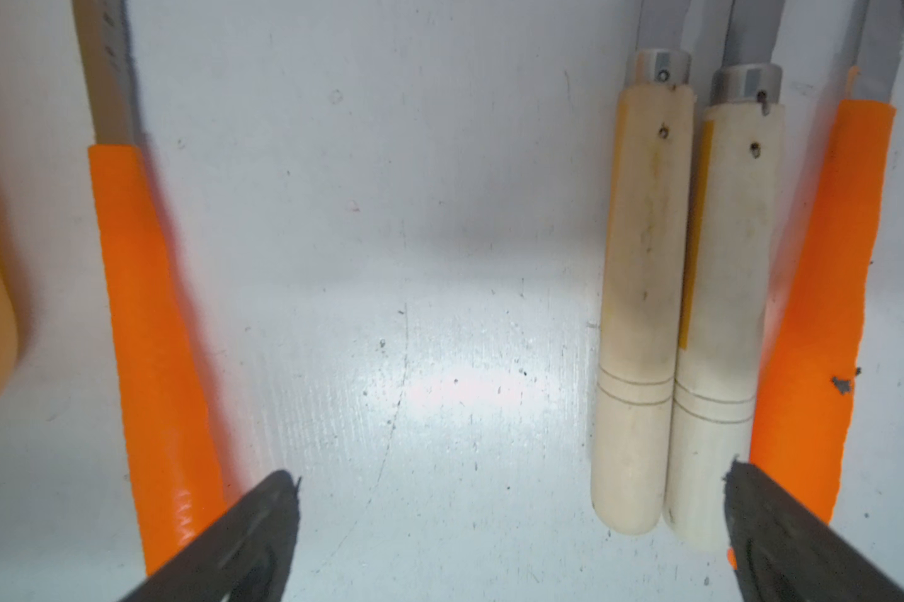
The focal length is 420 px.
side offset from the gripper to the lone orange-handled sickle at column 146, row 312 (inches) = 4.3 left
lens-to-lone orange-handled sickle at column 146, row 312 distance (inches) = 5.4
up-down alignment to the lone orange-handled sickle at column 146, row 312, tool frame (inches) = 0.3 up
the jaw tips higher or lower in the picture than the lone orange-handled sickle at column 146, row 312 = lower
